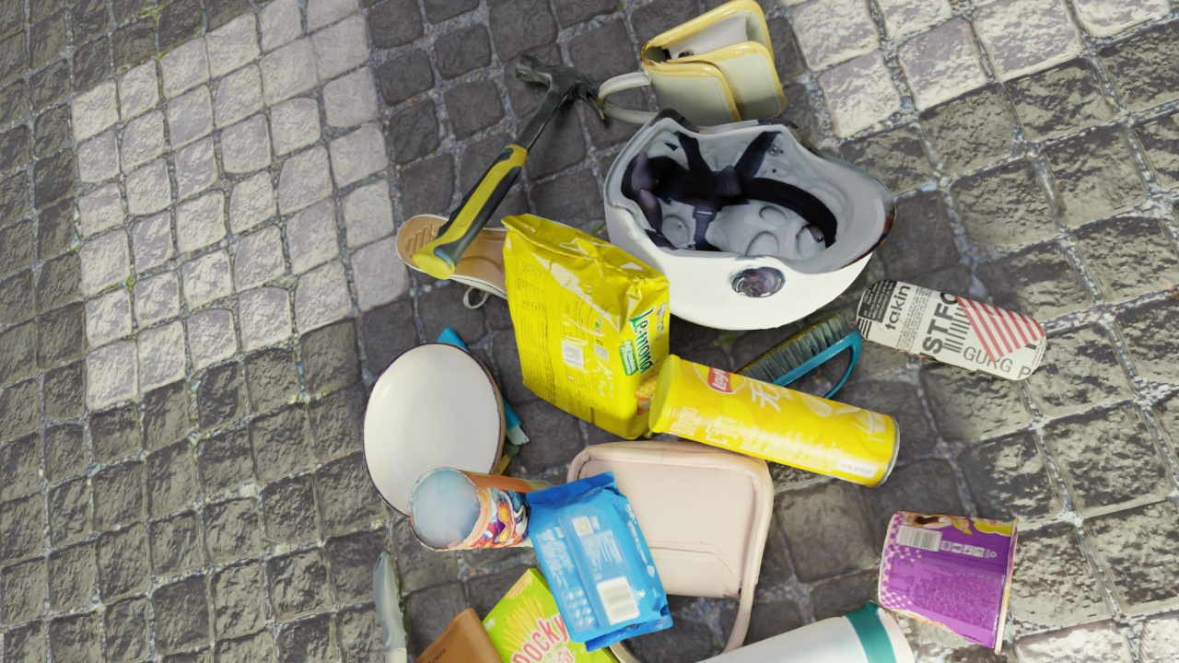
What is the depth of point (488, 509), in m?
0.760
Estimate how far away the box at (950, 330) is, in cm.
77.5
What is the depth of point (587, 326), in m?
0.770
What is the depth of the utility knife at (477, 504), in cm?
92.0
